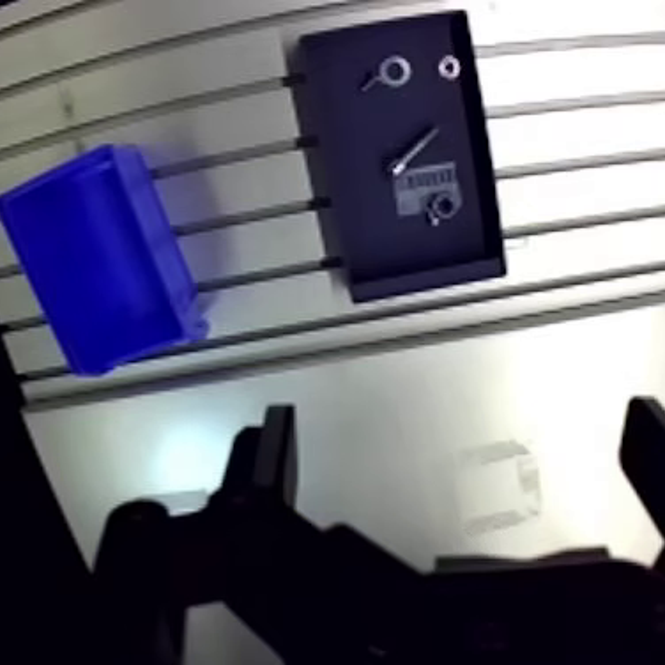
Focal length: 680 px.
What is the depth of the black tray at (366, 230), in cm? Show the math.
Actual span ≈ 14.0 cm
Edges: (311, 172), (489, 141)
Span in pixels = sqrt((489 - 311)^2 + (172 - 141)^2) = 181 px
Depth = focal length * actual span / span in pixels = 680 * 14.0 / 181 = 52.6 cm
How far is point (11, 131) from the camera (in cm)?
49.8
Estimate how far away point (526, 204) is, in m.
0.532
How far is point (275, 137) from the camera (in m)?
0.509
